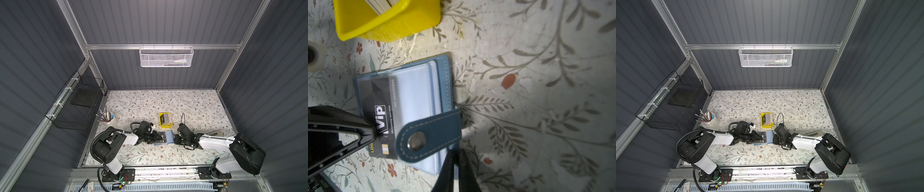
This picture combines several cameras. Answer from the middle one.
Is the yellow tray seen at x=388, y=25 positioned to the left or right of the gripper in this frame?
Left
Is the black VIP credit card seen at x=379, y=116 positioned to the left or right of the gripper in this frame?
Left
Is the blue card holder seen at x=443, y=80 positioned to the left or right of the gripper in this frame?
Left
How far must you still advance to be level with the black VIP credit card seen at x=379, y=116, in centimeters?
3.2 centimeters
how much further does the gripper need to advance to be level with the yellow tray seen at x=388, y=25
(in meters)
0.029 meters
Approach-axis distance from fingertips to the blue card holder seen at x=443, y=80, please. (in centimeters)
2.4 centimeters
